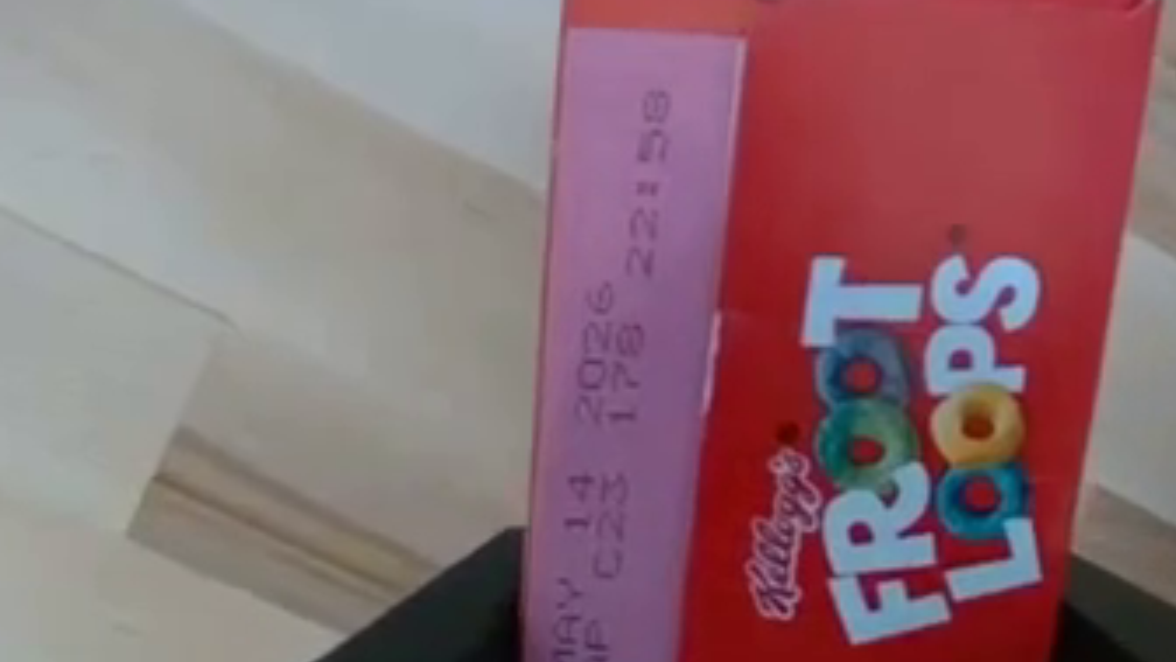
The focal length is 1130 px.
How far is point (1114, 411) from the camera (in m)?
0.217
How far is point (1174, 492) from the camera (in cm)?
22.0
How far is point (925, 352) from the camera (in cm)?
8.4
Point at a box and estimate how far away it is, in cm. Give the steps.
Pixel: (848, 110)
Endpoints: (542, 377), (1084, 441)
Size in pixels = √((1084 − 542)² + (441 − 377)²) = 546 px
Actual size ≈ 4.1 cm
Depth = focal length × actual size / size in pixels = 1130 × 4.1 / 546 = 8.5 cm
